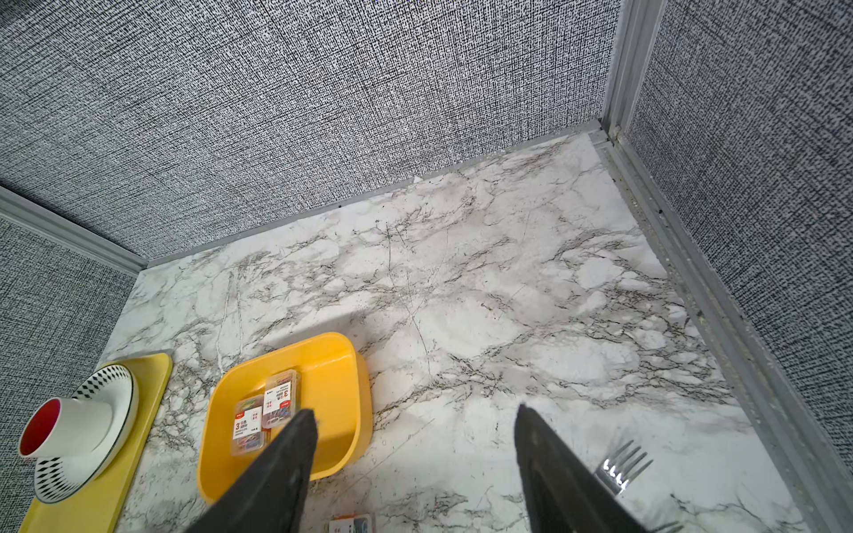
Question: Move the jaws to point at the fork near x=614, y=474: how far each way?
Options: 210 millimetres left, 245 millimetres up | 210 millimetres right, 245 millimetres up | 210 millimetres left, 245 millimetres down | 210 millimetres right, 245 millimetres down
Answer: 210 millimetres right, 245 millimetres down

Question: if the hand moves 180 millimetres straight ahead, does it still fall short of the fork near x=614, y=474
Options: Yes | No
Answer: No

